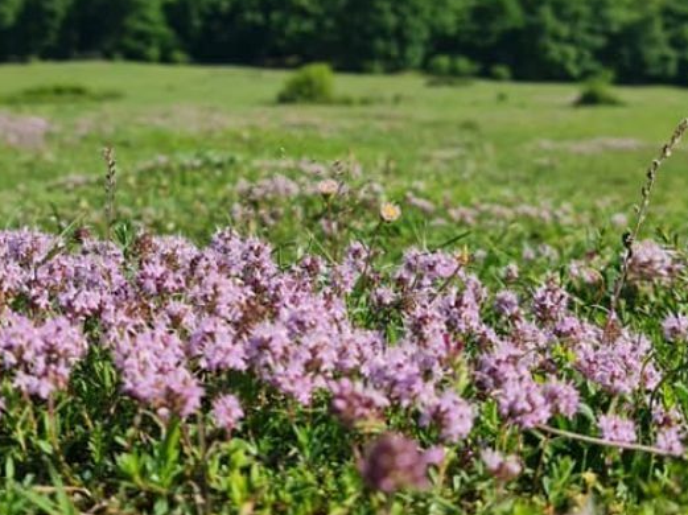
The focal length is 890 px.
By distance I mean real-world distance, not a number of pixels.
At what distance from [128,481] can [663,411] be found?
1.54 metres

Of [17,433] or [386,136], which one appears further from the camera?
[386,136]

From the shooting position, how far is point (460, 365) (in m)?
2.46

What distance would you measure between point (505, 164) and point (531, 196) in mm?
9072

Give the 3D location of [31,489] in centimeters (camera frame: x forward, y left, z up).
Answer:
(223, 79, -58)

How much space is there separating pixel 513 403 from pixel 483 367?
0.19 m

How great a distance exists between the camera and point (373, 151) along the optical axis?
1974 cm

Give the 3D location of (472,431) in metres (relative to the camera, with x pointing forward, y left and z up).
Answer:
(2.58, -0.35, -0.47)

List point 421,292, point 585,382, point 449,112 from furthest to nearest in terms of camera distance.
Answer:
point 449,112 > point 421,292 > point 585,382

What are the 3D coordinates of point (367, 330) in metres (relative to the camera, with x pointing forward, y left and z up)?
(3.06, -0.07, -0.24)

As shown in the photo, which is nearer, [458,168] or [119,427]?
[119,427]

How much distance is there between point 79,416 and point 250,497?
1.92 feet

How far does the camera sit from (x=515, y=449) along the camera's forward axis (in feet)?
8.34

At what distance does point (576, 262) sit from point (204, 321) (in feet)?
9.81

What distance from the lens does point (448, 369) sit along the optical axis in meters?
2.50

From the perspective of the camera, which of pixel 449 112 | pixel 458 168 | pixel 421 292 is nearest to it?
pixel 421 292

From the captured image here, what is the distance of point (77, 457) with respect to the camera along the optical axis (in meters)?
2.48

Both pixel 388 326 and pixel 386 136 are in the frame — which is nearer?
pixel 388 326

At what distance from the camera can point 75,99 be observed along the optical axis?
169ft

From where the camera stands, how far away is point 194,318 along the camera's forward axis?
2.66 metres

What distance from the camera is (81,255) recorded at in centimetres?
348

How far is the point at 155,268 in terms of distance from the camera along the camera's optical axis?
3006 mm

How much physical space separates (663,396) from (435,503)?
980 mm
